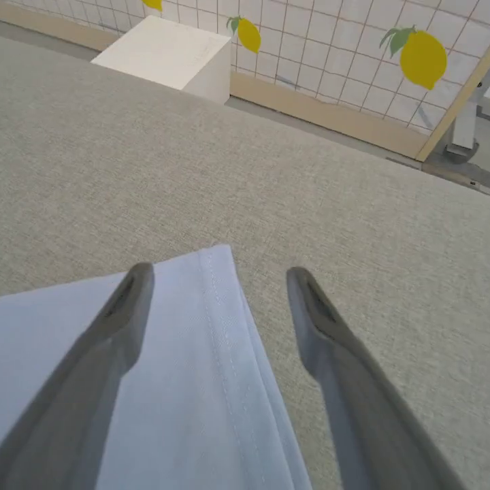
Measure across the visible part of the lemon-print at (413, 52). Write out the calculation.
Real size: about 12.3 cm
Edge pixels: (386, 32), (443, 74)
Apparent size = sqrt((443 - 386)^2 + (74 - 32)^2) = 71 px
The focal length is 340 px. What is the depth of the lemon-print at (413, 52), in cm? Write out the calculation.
Depth = focal length * real size / apparent size = 340 * 12.3 / 71 = 58.9 cm
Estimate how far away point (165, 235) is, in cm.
20.5
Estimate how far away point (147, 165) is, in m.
0.239
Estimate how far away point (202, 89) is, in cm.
72.1
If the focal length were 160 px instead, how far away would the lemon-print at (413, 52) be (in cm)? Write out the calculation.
Depth = focal length * real size / apparent size = 160 * 12.3 / 71 = 27.7 cm
